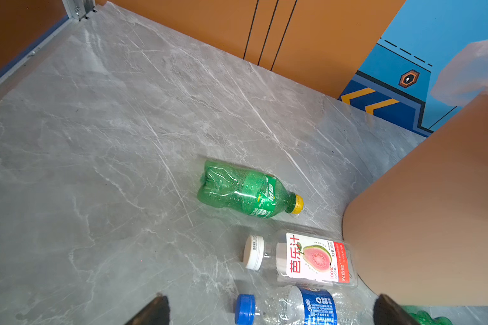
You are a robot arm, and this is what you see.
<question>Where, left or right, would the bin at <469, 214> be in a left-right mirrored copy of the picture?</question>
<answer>Left</answer>
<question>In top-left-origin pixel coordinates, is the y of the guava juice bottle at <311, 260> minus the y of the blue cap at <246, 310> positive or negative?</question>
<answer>Negative</answer>
